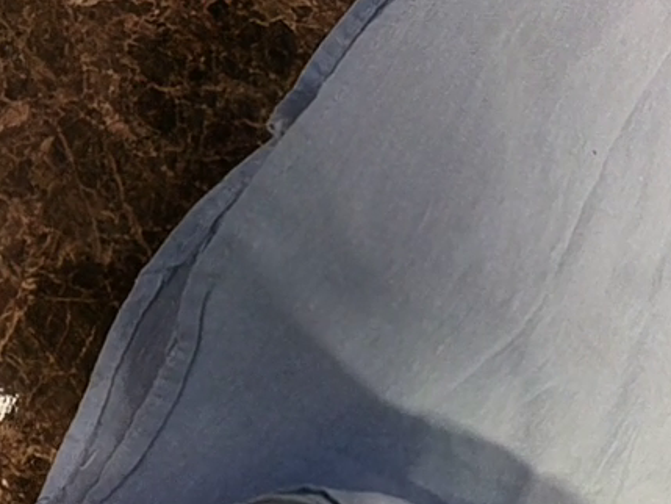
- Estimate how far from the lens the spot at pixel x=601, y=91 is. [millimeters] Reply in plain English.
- The estimated depth of the spot at pixel x=601, y=91 from the camera is 141 mm.
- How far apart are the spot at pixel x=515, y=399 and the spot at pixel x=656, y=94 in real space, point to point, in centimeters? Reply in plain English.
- As the crow flies, the spot at pixel x=515, y=399 to the spot at pixel x=656, y=94 is 10.8 cm.
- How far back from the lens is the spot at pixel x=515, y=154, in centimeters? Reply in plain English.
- The distance from the camera to the spot at pixel x=515, y=154 is 13.5 cm.
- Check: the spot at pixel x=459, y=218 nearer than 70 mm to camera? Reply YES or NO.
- NO.
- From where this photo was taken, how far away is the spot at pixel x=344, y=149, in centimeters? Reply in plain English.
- Along the camera's viewing axis, the spot at pixel x=344, y=149 is 12.8 cm out.
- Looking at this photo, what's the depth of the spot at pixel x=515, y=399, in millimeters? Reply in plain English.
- The spot at pixel x=515, y=399 sits 140 mm from the camera.
